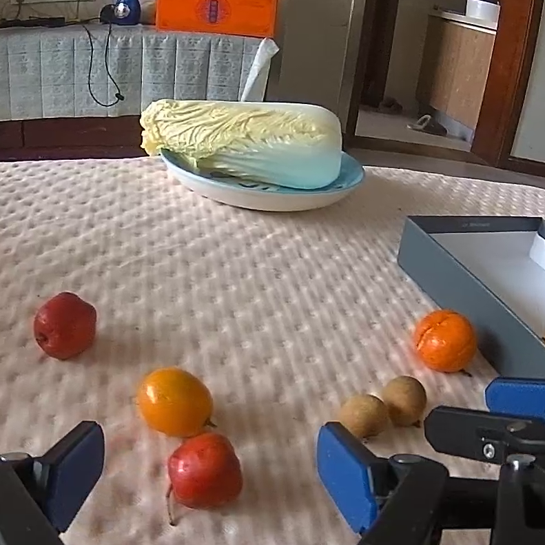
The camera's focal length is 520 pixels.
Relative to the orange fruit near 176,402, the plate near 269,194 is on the right in the image.
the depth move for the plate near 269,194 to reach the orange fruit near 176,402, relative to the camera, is closer
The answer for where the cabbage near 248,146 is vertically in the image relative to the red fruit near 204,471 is up.
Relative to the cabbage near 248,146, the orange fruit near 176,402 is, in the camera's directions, 5.0 centimetres to the left, 19.6 centimetres down and 23.3 centimetres back.
